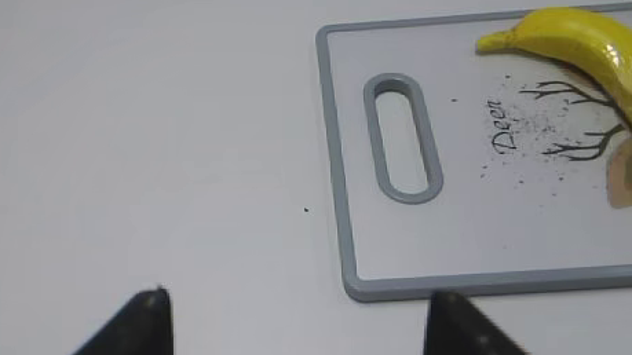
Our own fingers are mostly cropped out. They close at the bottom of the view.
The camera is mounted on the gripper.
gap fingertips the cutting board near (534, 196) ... 32.0 centimetres
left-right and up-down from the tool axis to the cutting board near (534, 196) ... right: 14.4 centimetres, then down: 8.8 centimetres
